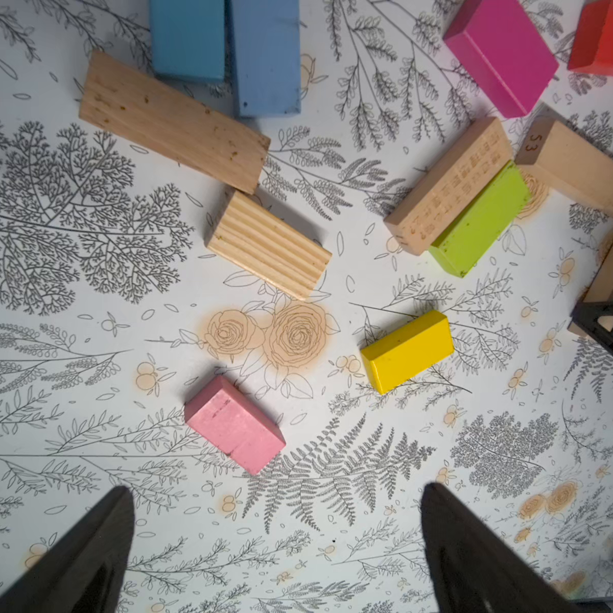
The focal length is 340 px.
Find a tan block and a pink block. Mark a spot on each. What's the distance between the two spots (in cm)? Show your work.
Tan block: at (453, 182), depth ≈ 18.8 cm
Pink block: at (225, 416), depth ≈ 19.5 cm
Difference across the image ≈ 17.5 cm
Depth difference = 19.5 - 18.8 = 0.7 cm
Distance = sqrt(difference across the image^2 + depth difference^2) = sqrt(17.5^2 + 0.7^2) = 17.5 cm
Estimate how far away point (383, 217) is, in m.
0.199
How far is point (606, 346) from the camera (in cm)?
25.0
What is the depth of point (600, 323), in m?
0.262
